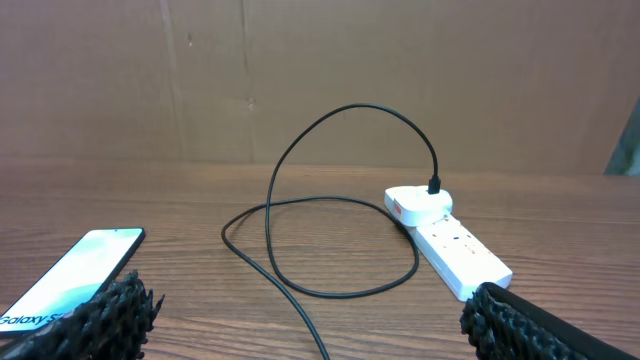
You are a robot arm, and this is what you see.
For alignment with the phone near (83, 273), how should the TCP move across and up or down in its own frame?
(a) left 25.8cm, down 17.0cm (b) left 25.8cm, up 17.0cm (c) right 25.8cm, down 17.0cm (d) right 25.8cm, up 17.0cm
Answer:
(a) left 25.8cm, down 17.0cm
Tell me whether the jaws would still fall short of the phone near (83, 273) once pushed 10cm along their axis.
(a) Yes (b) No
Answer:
(a) Yes
